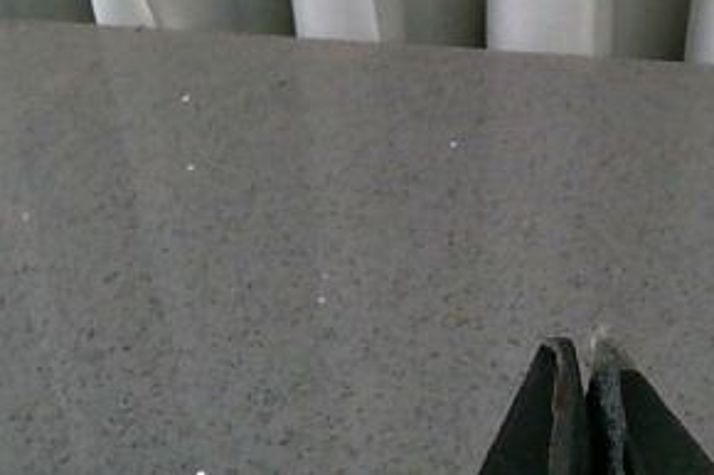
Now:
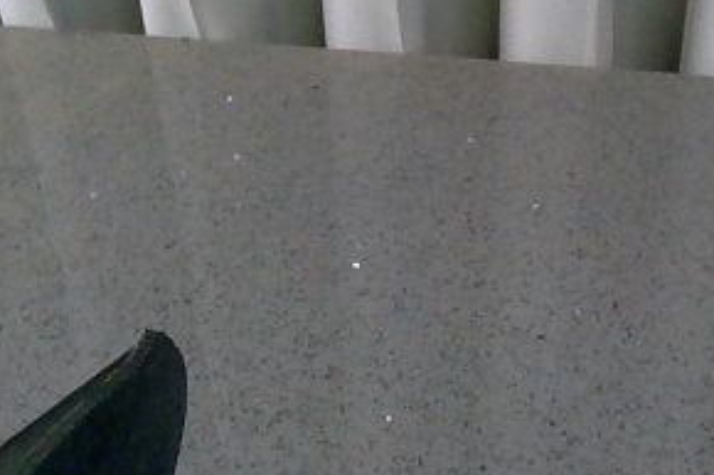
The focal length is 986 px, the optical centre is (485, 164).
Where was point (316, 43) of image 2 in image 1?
[284, 30]
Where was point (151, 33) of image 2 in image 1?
[101, 21]
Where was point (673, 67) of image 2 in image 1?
[678, 55]
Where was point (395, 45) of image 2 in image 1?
[370, 32]
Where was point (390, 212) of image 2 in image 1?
[361, 234]
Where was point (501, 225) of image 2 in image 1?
[487, 248]
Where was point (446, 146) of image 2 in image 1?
[426, 152]
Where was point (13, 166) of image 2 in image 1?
out of view
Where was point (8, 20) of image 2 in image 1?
out of view
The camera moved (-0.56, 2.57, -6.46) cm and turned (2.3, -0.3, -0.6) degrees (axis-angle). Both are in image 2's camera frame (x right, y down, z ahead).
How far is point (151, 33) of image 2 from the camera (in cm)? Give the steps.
Match in image 1: (101, 21)
Lens distortion: small
Without the rotation = (101, 21) rotated by (-2.3, 0.3, 0.6) degrees = (110, 57)
Disparity in x = 110 - 151 = -41 px
Pixels from centre = 110 - 485 = -375 px
Depth = (focal length * move right - pixels from centre * move ahead) / disparity = (986 * (-0.56) - (-375) * (-6.46)) / (-41) = (-552.16 - 2422.5) / (-41) = -2974.66 / (-41) = 72.6 cm
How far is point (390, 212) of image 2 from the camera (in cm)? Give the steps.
Match in image 1: (361, 234)
Lens distortion: small
Without the rotation = (361, 234) rotated by (-2.3, 0.3, 0.6) degrees = (365, 273)
Disparity in y = 273 - 212 = 61 px
Pixels from centre = 273 - 164 = 109 px
Depth = (focal length * move down - pixels from centre * move ahead) / disparity = (986 * 2.57 - 109 * (-6.46)) / 61 = (2534.02 - (-704.14)) / 61 = 3238.16 / 61 = 53.1 cm
